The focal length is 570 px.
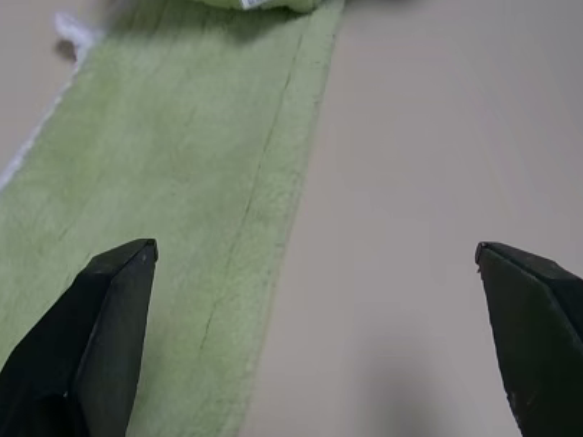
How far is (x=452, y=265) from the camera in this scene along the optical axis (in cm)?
20.3

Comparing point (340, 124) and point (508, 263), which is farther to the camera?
point (340, 124)

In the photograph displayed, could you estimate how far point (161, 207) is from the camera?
8.51 inches

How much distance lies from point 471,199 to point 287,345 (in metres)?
0.092

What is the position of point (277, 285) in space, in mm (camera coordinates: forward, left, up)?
(200, 5, -24)

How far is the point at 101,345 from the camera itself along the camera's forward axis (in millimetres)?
85

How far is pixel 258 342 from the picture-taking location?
187 mm

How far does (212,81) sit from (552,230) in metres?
0.156

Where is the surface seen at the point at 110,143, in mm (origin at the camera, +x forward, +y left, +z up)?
(238, 77, 32)

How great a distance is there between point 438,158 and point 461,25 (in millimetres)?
97

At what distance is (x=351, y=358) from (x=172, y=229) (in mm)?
80

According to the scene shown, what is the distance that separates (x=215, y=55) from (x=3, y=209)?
0.395 feet

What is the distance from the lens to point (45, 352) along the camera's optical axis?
78 millimetres

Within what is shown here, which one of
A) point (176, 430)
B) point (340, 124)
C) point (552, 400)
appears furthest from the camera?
point (340, 124)

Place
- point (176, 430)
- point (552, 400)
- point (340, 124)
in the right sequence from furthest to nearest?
point (340, 124), point (176, 430), point (552, 400)

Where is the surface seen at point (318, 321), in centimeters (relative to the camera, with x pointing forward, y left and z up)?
(19.1, -0.9, -3.4)

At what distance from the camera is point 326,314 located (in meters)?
0.193

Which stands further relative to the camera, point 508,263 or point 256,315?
point 256,315

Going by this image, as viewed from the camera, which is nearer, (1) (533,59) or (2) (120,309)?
(2) (120,309)

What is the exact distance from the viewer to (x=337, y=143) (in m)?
0.243

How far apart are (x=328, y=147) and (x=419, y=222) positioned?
0.052 m

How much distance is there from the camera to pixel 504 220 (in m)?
0.214

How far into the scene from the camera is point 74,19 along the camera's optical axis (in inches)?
11.94
